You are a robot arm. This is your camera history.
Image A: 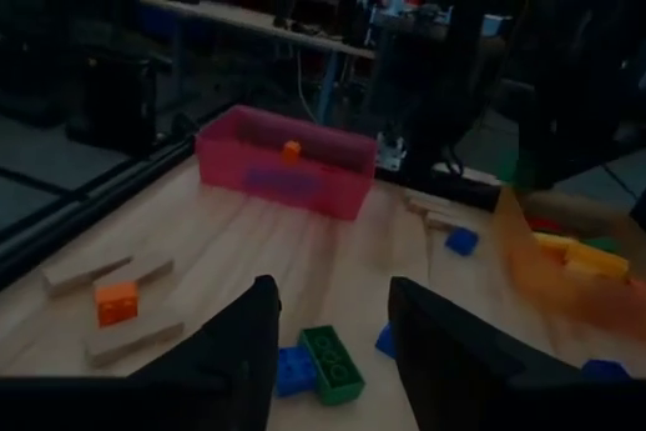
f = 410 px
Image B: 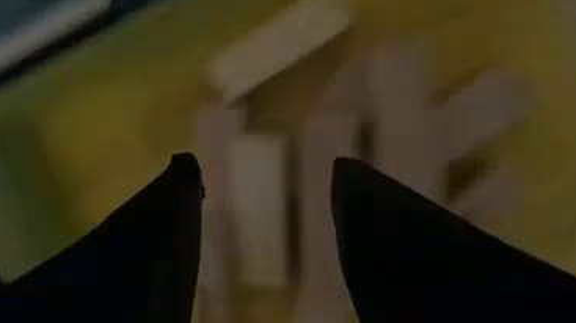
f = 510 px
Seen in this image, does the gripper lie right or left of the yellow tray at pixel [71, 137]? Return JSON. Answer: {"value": "right"}
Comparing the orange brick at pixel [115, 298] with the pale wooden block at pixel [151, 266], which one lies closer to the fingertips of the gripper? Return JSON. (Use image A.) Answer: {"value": "orange brick"}
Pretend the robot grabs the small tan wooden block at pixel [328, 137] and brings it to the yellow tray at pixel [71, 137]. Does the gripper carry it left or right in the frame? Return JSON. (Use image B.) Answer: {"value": "left"}
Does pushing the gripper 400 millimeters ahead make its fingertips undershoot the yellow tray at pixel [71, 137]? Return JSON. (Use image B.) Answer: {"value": false}
